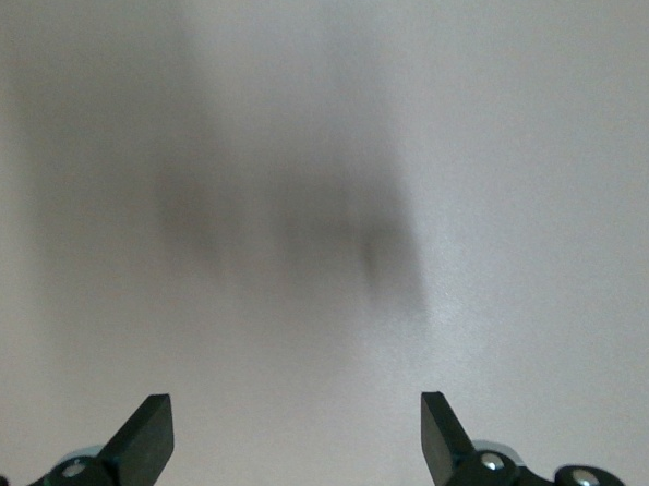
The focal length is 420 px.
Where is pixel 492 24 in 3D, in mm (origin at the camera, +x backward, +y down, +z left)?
(-242, -126, -97)

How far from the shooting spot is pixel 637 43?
0.757 ft

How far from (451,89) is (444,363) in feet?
0.532

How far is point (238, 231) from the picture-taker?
0.263 meters

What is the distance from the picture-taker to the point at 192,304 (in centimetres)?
26.6

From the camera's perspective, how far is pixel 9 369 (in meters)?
0.281

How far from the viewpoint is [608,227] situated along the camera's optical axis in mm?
237

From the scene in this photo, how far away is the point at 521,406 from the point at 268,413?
153 millimetres

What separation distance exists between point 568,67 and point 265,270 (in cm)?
21.1

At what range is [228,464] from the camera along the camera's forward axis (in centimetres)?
26.8

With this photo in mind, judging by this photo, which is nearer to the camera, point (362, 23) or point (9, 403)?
point (362, 23)

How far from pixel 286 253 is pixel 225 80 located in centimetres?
11.3

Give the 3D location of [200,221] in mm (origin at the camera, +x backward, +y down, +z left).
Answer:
(-265, -13, 78)

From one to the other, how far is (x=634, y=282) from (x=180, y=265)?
0.880 ft

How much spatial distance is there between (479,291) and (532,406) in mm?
75

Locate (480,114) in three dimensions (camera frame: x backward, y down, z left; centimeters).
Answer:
(-24.6, -7.5, -9.1)

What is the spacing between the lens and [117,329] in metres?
0.272

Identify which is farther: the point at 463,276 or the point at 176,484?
the point at 176,484

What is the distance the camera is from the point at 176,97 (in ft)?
0.868

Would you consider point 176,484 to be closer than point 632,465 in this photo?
No

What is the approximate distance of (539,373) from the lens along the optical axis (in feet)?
0.803
